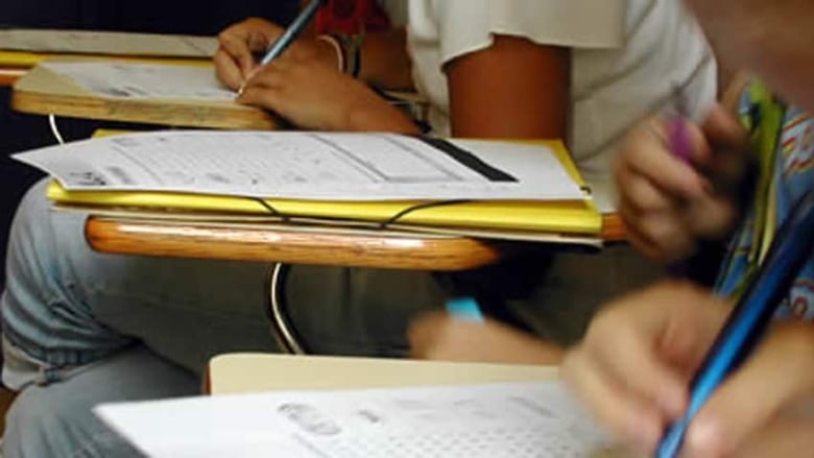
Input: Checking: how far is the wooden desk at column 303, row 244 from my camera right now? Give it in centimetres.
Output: 112.6 centimetres.
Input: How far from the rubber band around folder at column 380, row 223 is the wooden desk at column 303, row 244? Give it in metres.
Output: 0.042 metres.
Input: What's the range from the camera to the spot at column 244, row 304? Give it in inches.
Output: 54.5 inches.
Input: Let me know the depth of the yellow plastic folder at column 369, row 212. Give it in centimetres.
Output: 113.8 centimetres.
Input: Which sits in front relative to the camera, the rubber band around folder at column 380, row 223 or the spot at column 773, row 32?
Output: The spot at column 773, row 32.
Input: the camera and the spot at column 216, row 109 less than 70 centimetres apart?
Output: Nope.
